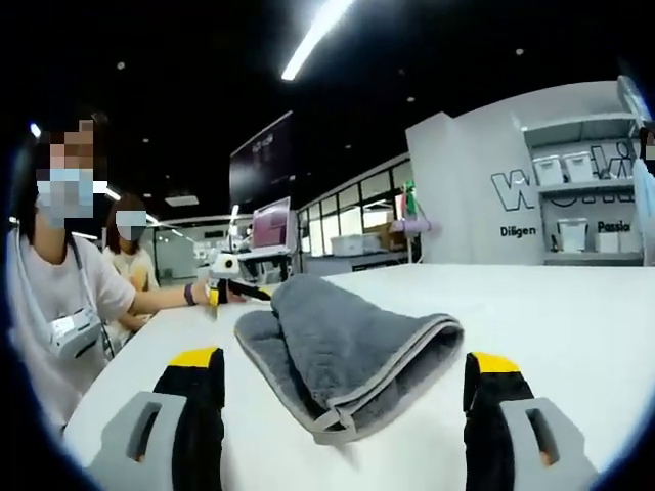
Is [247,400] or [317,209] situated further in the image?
[317,209]

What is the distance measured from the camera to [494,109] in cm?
171.9

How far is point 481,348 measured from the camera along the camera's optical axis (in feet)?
0.645

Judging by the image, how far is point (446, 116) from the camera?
2241 millimetres

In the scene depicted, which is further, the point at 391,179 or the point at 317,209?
the point at 317,209

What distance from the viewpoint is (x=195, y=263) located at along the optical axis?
16.470 ft

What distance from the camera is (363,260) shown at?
8.101 ft

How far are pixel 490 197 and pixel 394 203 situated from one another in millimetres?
2185

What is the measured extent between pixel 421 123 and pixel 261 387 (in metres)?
3.358

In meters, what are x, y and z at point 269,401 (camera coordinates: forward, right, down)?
(0.150, -0.062, 0.126)

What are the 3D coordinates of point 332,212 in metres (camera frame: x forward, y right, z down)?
(5.892, -0.248, -1.215)

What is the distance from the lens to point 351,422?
0.359 feet

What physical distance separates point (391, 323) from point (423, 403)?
0.090 meters

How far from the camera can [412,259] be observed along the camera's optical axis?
9.260 feet

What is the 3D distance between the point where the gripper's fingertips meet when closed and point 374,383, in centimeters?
3.8

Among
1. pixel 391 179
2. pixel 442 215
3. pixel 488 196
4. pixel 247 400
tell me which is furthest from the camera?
pixel 391 179

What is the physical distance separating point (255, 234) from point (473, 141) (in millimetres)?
2729

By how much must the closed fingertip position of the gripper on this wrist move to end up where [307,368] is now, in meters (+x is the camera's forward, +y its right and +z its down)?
(0.038, -0.040, 0.040)

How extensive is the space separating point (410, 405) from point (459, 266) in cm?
90.7

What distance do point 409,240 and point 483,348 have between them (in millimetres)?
2556

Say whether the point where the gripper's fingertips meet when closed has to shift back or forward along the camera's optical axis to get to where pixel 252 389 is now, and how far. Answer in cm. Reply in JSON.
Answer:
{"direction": "forward", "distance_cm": 3.9}

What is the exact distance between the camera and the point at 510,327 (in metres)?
0.222

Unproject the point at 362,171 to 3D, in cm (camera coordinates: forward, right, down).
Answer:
(459.4, 48.7, -191.0)

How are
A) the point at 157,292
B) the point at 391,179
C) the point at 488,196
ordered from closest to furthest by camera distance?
the point at 157,292 < the point at 488,196 < the point at 391,179

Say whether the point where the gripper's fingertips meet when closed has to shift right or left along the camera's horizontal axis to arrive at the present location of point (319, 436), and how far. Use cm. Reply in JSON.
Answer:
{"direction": "left", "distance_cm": 2.6}

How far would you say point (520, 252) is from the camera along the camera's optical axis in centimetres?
184.4

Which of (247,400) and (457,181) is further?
(457,181)
